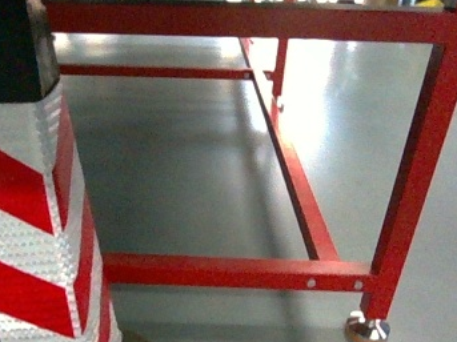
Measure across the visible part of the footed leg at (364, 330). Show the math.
Physical size ≈ 7.4 cm
Opposite edges: (345, 322), (386, 340)
Size in pixels = √((386 − 345)² + (340 − 322)²) = 45 px
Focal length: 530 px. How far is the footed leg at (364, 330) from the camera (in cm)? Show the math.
Distance = focal length × physical size / size in pixels = 530 × 7.4 / 45 = 87.2 cm
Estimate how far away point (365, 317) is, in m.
0.93
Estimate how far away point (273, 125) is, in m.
1.47
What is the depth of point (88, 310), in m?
0.62
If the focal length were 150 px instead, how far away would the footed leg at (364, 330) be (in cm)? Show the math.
Distance = focal length × physical size / size in pixels = 150 × 7.4 / 45 = 24.7 cm
